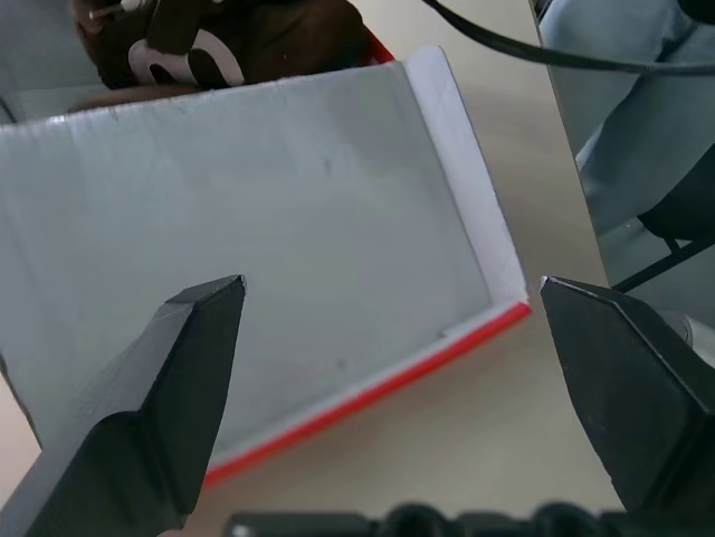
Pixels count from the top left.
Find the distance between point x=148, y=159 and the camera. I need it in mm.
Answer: The camera is 188 mm from point x=148, y=159.
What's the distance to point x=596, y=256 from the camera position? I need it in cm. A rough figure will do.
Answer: The depth is 26 cm.
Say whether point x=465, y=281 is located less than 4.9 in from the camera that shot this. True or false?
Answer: false
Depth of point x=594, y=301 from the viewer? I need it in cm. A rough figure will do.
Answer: That's 8 cm.
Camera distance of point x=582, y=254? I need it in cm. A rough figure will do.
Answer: Approximately 26 cm.
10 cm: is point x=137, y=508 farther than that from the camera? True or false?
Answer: false
